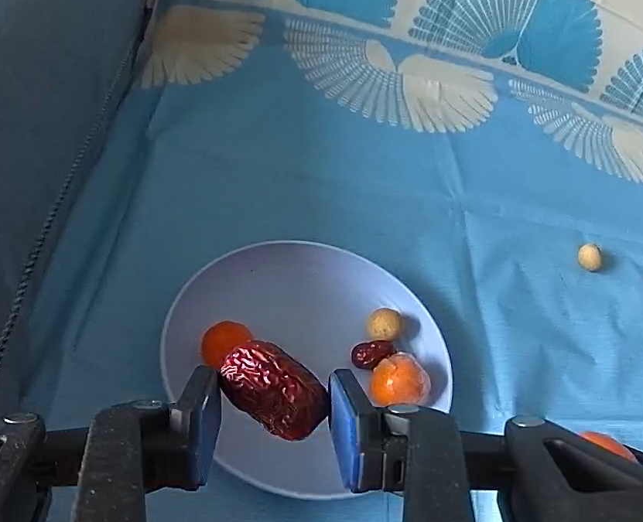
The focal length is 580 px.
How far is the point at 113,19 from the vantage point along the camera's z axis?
0.47 metres

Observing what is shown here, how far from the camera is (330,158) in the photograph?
539 mm

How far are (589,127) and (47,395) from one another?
2.249ft

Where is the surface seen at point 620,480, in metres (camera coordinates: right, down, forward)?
(0.047, 0.034, 0.077)

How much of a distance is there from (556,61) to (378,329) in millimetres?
497

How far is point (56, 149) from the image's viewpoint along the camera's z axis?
37.6 cm

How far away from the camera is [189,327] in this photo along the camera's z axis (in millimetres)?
368

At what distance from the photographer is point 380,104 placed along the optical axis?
0.61 m

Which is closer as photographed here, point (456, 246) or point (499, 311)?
point (499, 311)

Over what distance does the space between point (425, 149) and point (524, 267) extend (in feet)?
0.53

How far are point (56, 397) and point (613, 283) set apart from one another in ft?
1.62

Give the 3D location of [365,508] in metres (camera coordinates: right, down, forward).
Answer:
(0.029, 0.153, 0.334)

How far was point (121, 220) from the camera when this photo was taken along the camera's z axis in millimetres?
425

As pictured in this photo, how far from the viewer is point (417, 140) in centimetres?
58.6

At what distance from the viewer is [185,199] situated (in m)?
0.46

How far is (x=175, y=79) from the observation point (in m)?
0.56

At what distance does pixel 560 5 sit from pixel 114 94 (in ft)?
1.78

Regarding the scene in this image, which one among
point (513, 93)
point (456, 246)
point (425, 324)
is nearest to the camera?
point (425, 324)

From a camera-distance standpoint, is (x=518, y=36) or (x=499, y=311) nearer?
(x=499, y=311)

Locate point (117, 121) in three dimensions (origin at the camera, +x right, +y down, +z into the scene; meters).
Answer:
(-0.193, -0.133, 0.512)

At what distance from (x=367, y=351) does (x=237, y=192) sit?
18.1 cm

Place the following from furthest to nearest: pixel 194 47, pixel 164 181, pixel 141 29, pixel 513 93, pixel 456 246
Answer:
pixel 513 93 → pixel 194 47 → pixel 141 29 → pixel 456 246 → pixel 164 181

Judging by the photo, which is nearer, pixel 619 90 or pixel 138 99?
pixel 138 99
